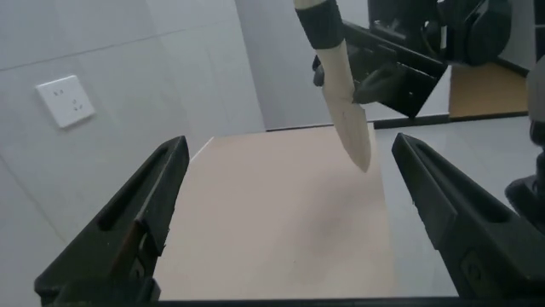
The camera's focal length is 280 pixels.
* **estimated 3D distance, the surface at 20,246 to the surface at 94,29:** 18 inches
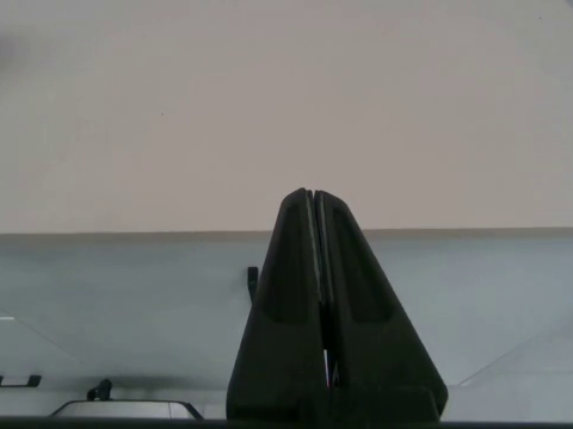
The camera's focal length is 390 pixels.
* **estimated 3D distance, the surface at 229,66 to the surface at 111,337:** 18 inches
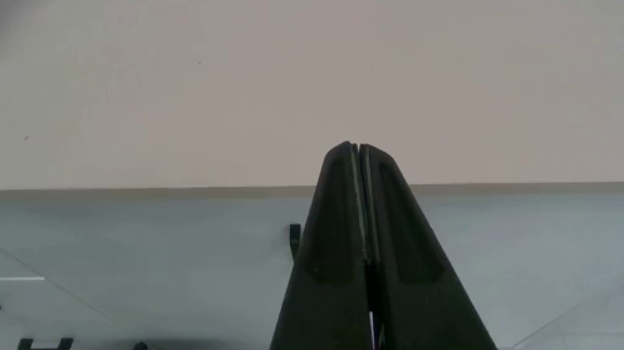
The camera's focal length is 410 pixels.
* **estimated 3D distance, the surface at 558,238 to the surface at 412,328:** 17 inches
